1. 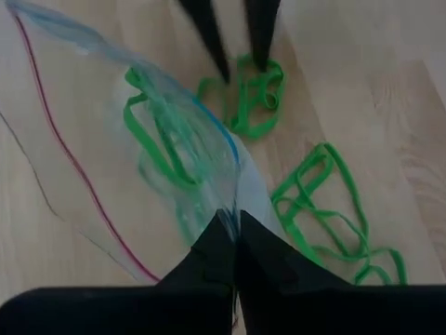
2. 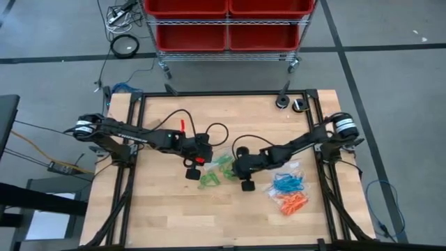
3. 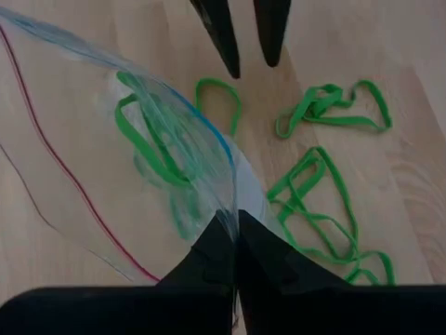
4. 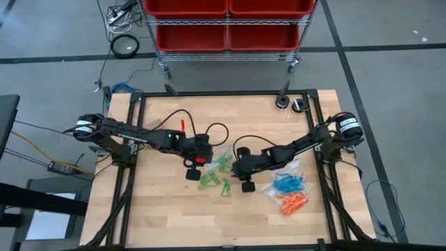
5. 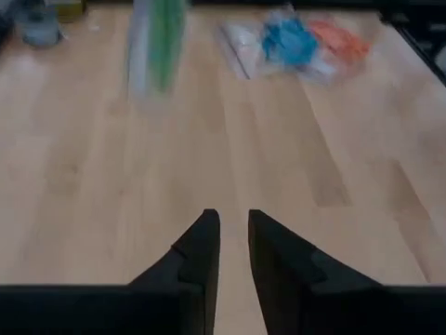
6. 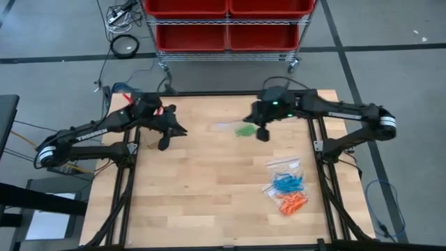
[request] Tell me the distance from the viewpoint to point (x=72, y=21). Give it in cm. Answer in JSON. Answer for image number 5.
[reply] {"estimate_cm": 53.7}
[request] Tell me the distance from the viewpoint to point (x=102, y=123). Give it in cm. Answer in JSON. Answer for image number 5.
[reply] {"estimate_cm": 38.8}
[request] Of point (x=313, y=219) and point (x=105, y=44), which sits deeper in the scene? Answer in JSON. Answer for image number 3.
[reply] {"estimate": "point (x=105, y=44)"}
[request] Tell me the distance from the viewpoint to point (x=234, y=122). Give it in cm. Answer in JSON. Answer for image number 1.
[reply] {"estimate_cm": 22.0}
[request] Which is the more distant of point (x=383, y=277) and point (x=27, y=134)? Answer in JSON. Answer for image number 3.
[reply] {"estimate": "point (x=27, y=134)"}
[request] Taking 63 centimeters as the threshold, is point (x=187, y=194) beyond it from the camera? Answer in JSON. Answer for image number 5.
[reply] {"estimate": false}
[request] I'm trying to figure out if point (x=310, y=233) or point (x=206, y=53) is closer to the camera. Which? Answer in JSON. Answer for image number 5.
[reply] {"estimate": "point (x=310, y=233)"}
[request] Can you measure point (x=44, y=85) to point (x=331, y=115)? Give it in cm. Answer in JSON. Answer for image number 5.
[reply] {"estimate_cm": 41.6}
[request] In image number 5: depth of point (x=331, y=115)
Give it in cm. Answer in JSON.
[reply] {"estimate_cm": 43.7}
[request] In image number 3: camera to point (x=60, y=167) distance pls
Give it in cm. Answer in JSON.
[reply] {"estimate_cm": 21.7}
